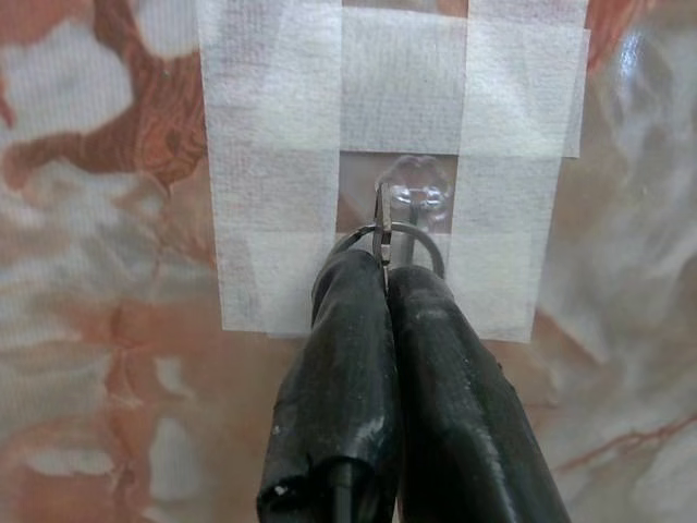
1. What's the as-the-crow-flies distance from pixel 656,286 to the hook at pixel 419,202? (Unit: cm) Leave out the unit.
8.8
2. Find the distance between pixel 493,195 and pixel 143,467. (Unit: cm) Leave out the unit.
14.3
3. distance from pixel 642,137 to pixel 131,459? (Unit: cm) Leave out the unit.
18.9
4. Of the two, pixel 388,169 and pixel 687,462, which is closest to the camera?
pixel 388,169
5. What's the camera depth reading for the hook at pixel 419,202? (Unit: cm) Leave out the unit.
12.5
